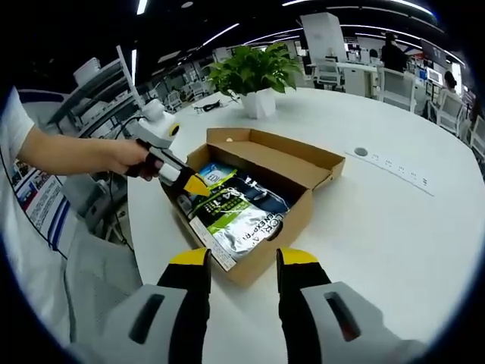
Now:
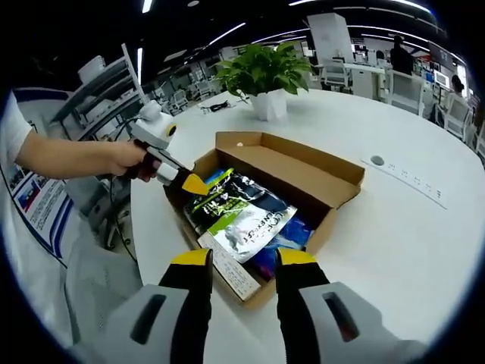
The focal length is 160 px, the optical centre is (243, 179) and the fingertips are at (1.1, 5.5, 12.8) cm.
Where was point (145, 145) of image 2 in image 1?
[148, 145]
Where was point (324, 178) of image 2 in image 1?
[305, 167]
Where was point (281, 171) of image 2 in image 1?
[265, 161]
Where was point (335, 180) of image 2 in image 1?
[316, 168]
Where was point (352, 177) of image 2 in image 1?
[331, 164]
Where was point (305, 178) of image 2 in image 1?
[287, 167]
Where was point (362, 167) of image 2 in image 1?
[342, 156]
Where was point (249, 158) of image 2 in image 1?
[238, 151]
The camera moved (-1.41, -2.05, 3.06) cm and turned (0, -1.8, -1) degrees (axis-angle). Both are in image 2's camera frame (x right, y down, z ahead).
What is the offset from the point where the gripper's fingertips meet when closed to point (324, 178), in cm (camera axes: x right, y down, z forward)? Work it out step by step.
Same point in image 1: (305, 167)
Lens distortion: too large to triangulate
Estimated depth ≈ 27.2 cm
Right of the camera ≈ 15.2 cm
Down from the camera ≈ -0.1 cm
Offset = (right, down, depth) - fingertips = (15.2, -0.1, 27.2) - (1.1, 5.5, 12.8) = (14.1, -5.6, 14.4) cm
Between the fingers? no
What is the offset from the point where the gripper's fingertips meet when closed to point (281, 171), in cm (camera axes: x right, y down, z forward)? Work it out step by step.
Same point in image 1: (265, 161)
Lens distortion: small
With the camera's turn undone = (265, 161) rotated by (0, 1.8, 1) degrees = (270, 161)
Disparity in x = 270 - 281 = -11 px
Pixels from centre = 270 - 243 = 27 px
Depth = (focal length × move right - pixels from centre × move ahead) / disparity = (160 × (-1.41) - 27 × 3.06) / (-11) = (-225.6 - 82.62) / (-11) = -308.22 / (-11) = 28.0 cm
Right of the camera = (x - centre x) × depth / focal length = (281 - 243) × 28.0 / 160 = 6.7 cm
Down from the camera = (y - centre y) × depth / focal length = (171 - 179) × 28.0 / 160 = -1.4 cm
Offset = (right, down, depth) - fingertips = (6.7, -1.4, 28.0) - (1.1, 5.5, 12.8) = (5.6, -6.9, 15.2) cm
Between the fingers? no
